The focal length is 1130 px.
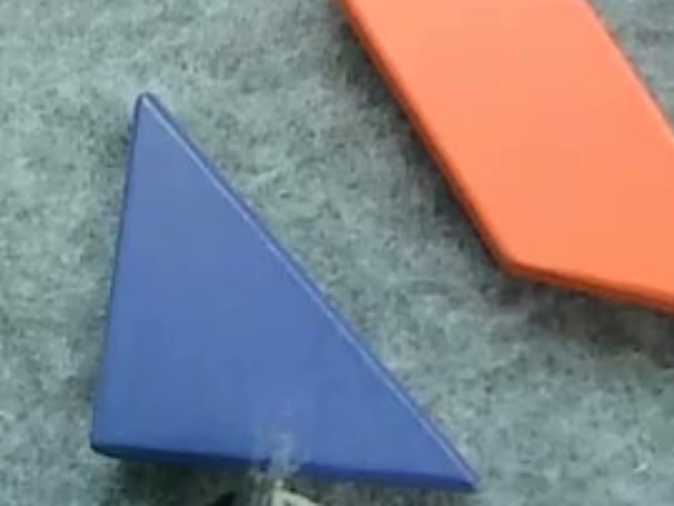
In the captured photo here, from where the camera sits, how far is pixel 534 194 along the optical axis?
135 mm

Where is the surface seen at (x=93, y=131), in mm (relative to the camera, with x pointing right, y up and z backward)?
(-32, 16, -152)

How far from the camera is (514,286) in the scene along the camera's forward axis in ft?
0.467

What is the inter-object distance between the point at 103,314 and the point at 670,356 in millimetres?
71

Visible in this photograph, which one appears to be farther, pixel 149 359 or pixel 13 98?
pixel 13 98

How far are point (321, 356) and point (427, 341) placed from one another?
0.63 inches

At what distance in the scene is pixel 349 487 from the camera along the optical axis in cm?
13.7

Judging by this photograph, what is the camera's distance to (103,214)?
0.149m

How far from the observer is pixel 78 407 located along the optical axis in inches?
5.63

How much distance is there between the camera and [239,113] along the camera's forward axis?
151 millimetres

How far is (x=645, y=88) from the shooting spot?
0.147 metres

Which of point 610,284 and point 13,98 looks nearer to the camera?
point 610,284

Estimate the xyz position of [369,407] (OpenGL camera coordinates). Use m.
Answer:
(0.004, -0.018, -0.130)

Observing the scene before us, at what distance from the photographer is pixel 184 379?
0.132m

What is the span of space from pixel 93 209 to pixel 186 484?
0.038 m

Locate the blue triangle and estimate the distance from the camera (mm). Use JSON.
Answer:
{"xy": [229, 351], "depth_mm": 133}

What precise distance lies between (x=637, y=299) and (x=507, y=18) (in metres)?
0.037
